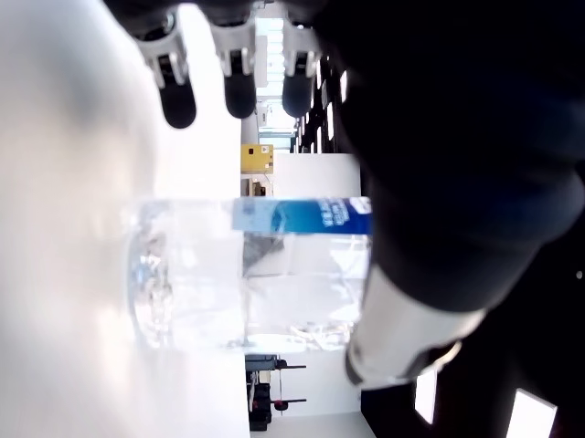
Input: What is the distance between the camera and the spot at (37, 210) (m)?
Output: 0.065 metres
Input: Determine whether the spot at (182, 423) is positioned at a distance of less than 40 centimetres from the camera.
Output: Yes
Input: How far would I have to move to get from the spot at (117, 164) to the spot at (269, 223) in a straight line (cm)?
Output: 5.3 centimetres
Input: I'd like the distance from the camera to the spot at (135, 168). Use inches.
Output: 5.0 inches
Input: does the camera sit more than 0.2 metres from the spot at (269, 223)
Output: No
